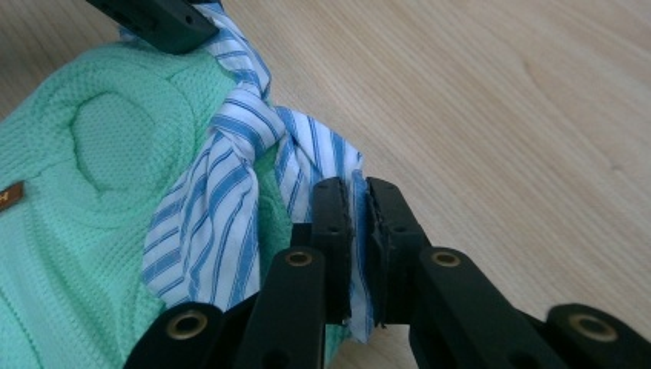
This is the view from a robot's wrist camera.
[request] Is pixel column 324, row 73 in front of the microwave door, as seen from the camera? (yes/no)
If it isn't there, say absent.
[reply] absent
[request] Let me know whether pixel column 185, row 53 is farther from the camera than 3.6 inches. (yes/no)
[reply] Yes.
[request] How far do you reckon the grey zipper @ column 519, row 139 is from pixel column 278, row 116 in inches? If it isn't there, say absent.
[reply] absent
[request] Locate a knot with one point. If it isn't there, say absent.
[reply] column 251, row 134
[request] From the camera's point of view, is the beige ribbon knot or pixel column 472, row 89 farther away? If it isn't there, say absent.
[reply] absent
